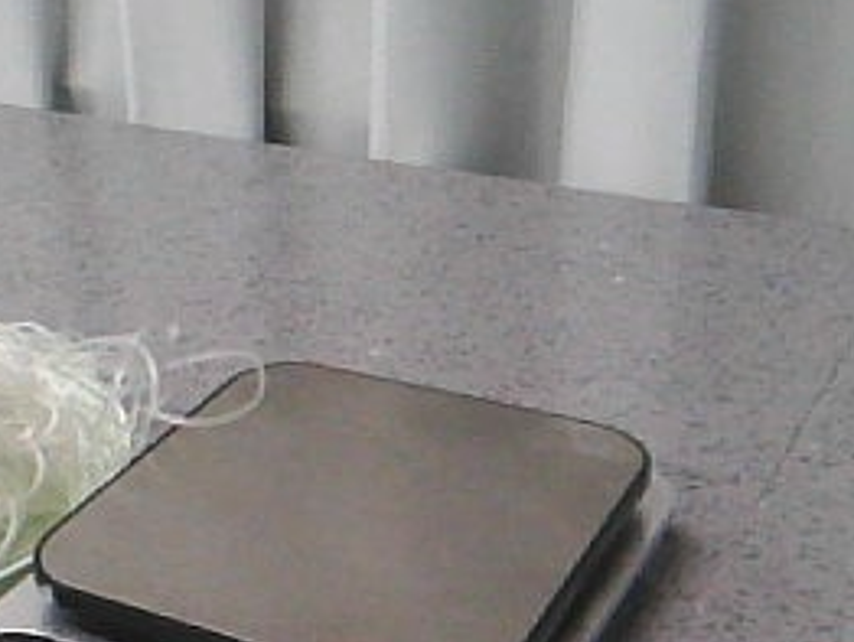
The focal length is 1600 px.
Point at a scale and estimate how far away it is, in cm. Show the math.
Position in the image: (350, 536)
Edge pixels: (1, 596), (657, 543)
Size in the image = sqrt((657 - 1)^2 + (596 - 543)^2) = 658 px
Physical size: about 18.4 cm
Distance from the camera = focal length * physical size / size in the image = 1600 * 18.4 / 658 = 44.7 cm
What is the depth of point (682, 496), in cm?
51.1
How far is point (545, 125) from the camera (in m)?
0.791
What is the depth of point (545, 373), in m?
0.591
